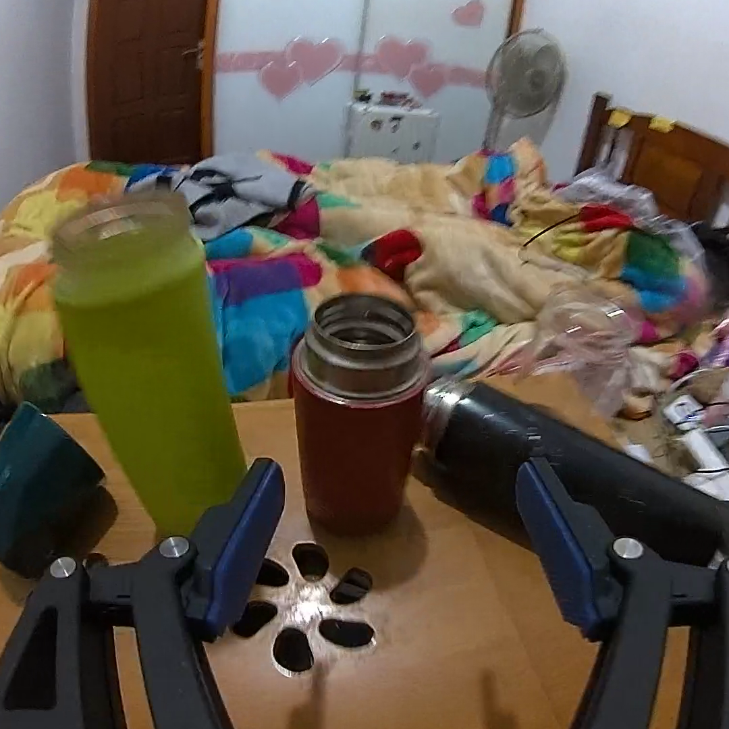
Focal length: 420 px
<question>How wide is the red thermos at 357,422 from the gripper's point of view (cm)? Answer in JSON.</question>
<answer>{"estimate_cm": 5.7}</answer>
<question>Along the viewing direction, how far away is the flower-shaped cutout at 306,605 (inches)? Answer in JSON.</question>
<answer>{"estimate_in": 7.3}</answer>
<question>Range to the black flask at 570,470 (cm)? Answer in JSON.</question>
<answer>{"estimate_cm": 20.7}</answer>
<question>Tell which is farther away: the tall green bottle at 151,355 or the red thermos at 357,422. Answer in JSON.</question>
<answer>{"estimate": "red thermos"}</answer>
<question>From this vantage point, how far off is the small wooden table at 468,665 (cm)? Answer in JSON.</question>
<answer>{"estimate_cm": 16.6}</answer>
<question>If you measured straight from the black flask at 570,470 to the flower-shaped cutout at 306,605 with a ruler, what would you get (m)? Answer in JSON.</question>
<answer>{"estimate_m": 0.158}</answer>
